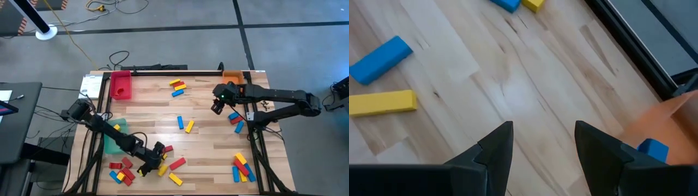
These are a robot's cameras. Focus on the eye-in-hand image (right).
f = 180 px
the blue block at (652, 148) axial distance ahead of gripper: 4.3 inches
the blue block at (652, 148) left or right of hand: right
